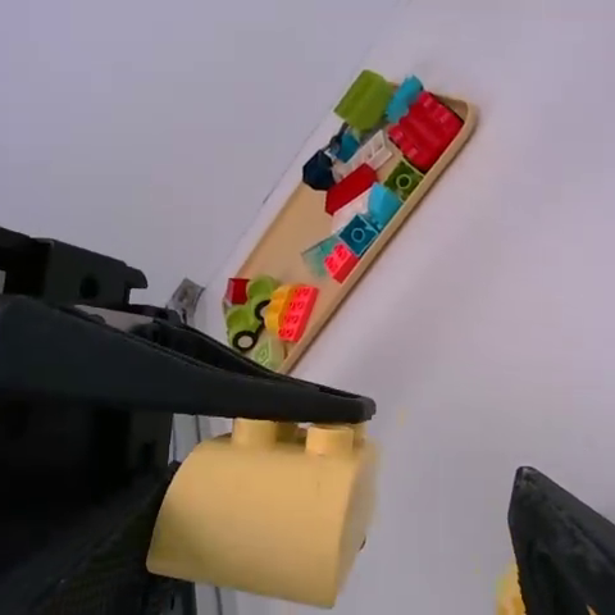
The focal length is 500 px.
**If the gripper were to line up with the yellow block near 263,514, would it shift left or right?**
Left.

